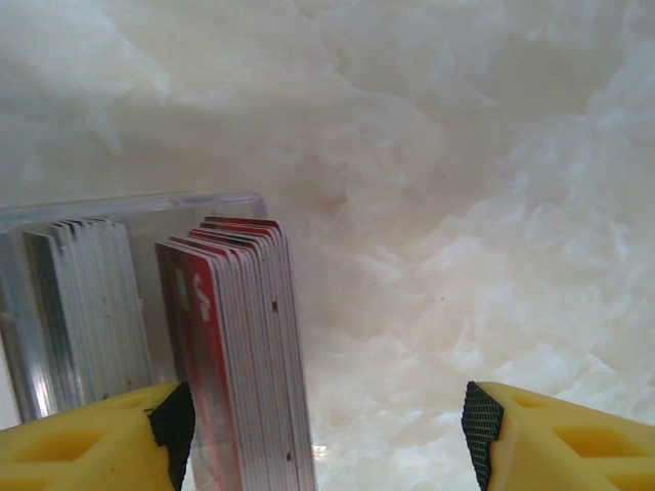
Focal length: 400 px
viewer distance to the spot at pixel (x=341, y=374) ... 18 cm
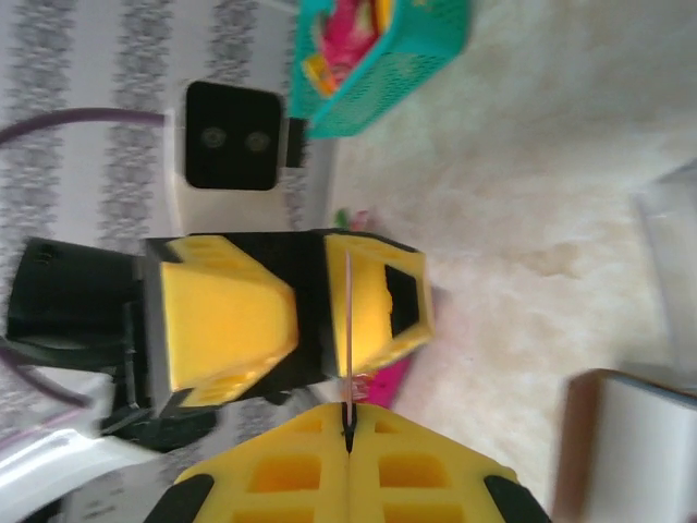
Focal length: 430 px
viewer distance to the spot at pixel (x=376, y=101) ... 55 cm
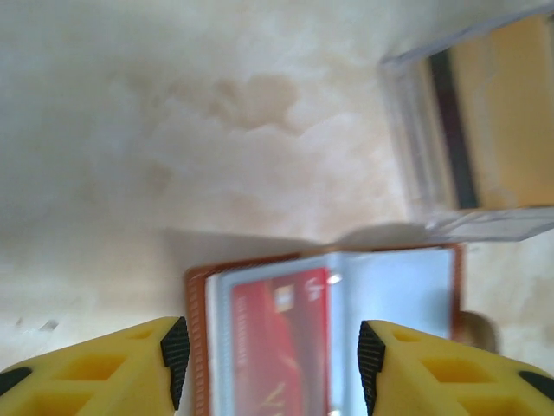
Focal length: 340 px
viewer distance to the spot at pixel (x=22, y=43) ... 12 cm
